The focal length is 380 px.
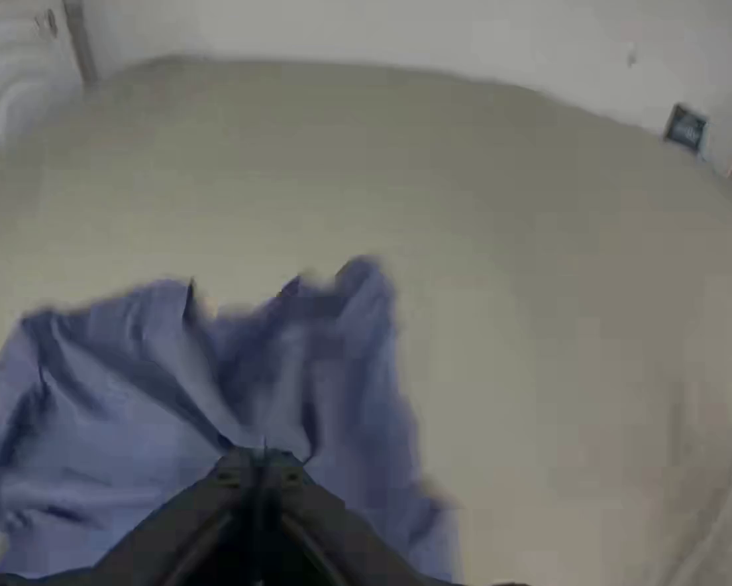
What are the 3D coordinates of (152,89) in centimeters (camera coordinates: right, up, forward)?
(-43.3, 45.3, 64.1)

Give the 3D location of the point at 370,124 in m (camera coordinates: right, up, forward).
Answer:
(0.018, 0.259, 0.553)

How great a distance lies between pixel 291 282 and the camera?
315mm

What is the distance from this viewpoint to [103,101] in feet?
1.956

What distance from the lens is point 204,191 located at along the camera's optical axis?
15.43 inches

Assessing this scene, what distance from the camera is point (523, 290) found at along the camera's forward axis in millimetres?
347

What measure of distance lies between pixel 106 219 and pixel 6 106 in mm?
615

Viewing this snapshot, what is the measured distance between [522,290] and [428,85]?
0.617m

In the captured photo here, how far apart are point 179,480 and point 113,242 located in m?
0.268

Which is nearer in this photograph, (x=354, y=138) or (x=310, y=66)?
(x=354, y=138)

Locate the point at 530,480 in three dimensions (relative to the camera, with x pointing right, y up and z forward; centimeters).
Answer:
(12.4, -12.7, 23.5)

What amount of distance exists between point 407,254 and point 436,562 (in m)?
0.255

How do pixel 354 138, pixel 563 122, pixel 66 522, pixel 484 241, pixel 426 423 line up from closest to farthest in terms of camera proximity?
pixel 66 522 → pixel 426 423 → pixel 484 241 → pixel 354 138 → pixel 563 122

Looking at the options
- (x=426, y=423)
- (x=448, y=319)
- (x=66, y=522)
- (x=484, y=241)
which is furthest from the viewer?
(x=484, y=241)

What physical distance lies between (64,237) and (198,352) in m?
0.256

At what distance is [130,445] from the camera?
18.7 centimetres

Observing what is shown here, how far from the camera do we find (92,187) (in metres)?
0.385

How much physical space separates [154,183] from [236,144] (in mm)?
131

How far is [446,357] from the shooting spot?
0.944ft

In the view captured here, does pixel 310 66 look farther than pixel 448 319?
Yes

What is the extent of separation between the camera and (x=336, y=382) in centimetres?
24.8

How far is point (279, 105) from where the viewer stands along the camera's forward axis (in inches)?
23.09
